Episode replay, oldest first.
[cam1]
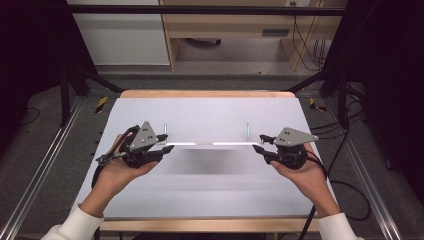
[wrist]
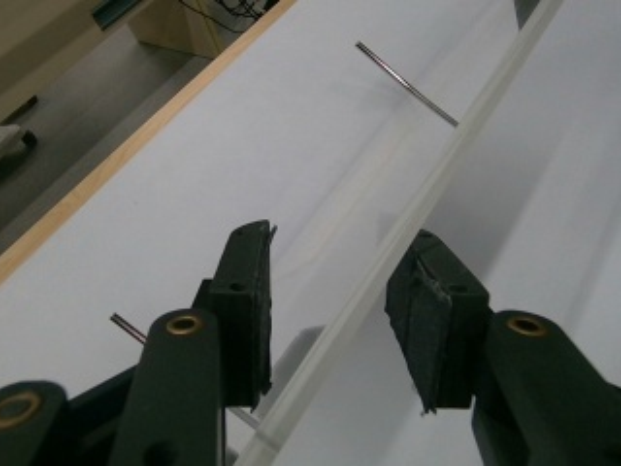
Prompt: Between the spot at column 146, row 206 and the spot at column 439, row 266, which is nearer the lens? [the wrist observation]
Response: spot at column 439, row 266

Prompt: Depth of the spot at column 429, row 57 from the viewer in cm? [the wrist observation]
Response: 42.2

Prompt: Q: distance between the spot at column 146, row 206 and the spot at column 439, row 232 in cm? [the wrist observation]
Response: 26.4

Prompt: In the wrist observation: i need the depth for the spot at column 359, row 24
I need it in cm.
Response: 48.6

